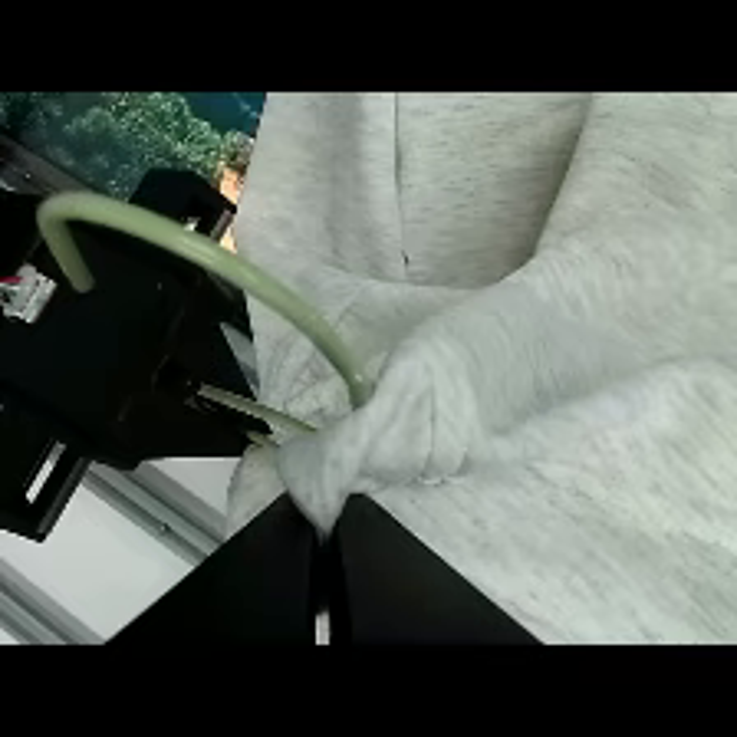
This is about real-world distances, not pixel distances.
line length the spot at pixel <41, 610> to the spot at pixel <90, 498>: 10.2 cm
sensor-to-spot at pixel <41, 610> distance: 56.2 cm
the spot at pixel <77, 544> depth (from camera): 54.3 cm
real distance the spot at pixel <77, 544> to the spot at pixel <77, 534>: 0.7 cm
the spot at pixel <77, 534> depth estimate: 54.2 cm
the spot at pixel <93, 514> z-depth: 53.4 cm
